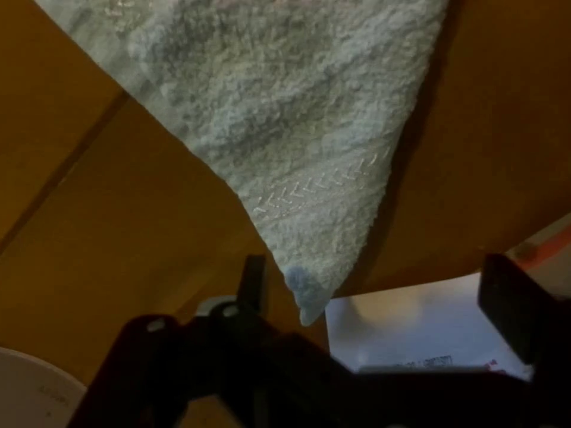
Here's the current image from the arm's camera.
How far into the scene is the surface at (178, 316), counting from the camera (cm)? 22.5cm
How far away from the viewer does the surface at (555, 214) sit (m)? 0.208m
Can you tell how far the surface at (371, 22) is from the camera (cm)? 15.5cm
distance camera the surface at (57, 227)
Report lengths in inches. 7.7in
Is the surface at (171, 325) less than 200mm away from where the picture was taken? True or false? true
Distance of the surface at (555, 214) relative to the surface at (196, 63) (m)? 0.178m
